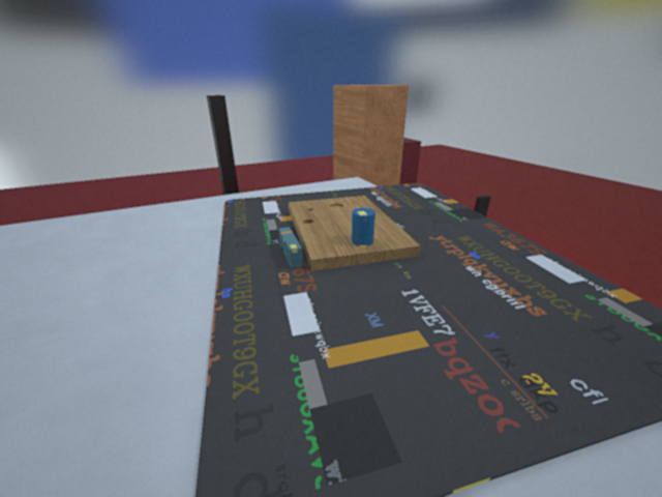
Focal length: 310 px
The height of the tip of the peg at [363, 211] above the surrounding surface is 3.5cm.
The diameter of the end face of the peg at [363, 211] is 2.5cm.
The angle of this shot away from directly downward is 62 degrees.
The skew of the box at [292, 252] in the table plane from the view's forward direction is 19 degrees.
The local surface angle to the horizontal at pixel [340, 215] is 0 degrees.
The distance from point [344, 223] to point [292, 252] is 10.4cm.
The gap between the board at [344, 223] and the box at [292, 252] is 0.7cm.
